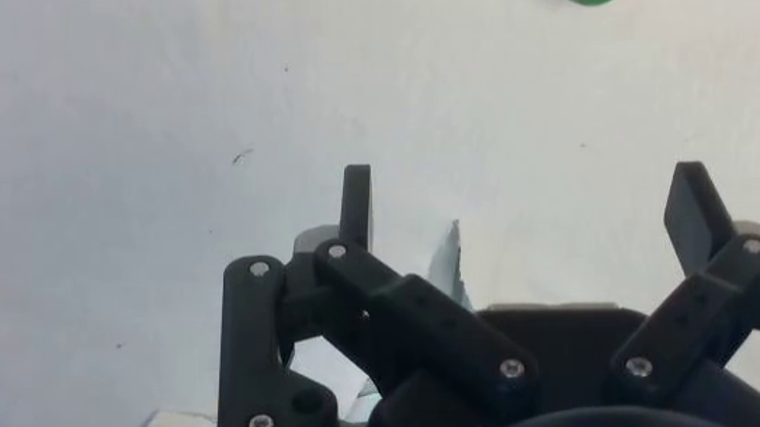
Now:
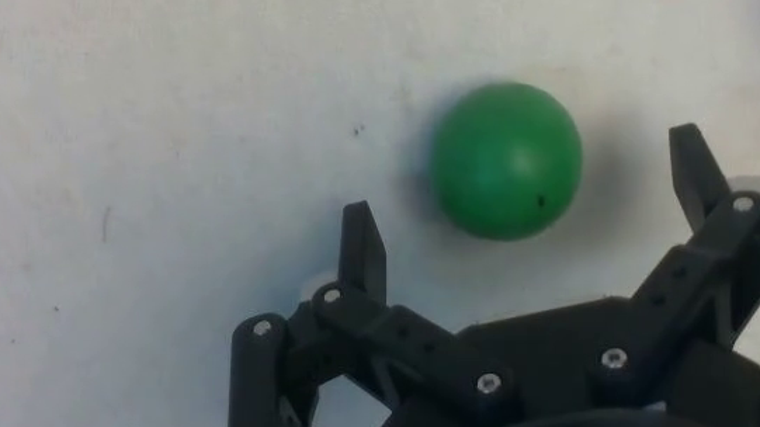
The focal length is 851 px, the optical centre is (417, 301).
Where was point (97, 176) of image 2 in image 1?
out of view
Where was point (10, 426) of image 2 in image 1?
[236, 21]
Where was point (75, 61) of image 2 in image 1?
out of view
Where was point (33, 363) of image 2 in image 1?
out of view
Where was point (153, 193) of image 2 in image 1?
out of view
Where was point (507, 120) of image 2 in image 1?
out of view
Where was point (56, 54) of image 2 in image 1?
out of view
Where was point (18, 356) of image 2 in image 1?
out of view
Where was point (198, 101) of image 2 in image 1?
out of view
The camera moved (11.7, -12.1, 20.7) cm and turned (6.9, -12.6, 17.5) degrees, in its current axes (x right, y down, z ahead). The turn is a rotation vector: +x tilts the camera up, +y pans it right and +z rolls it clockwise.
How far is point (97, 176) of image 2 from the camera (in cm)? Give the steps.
In image 1: out of view, so can't triangulate
Depth ≈ 25.1 cm
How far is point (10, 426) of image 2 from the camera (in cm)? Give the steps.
In image 1: (236, 21)
Lens distortion: small
With the camera's turn undone = (236, 21) rotated by (-6.9, 12.6, -17.5) degrees = (370, 172)
Disparity in x = 370 − 10 = 360 px
Pixels from centre = 370 − 417 = -47 px
Depth = (focal length × move right − pixels from centre × move ahead) / disparity = (851 × 11.7 − (-47) × 20.7) / 360 = (9956.7 − (-972.9)) / 360 = 10929.6 / 360 = 30.4 cm
